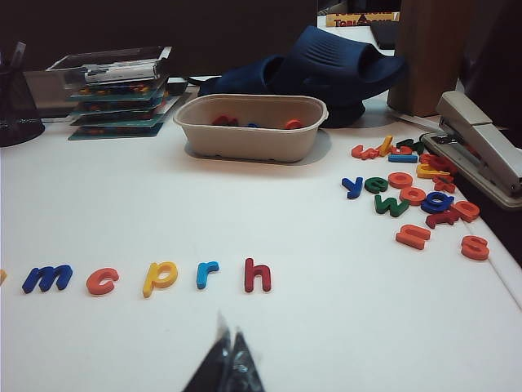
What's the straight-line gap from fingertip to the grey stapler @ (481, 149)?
Approx. 0.367 m
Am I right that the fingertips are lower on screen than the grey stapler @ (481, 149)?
Yes
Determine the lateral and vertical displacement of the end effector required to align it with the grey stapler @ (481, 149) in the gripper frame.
0.219 m right / 0.074 m down
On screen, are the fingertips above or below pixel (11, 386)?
Above
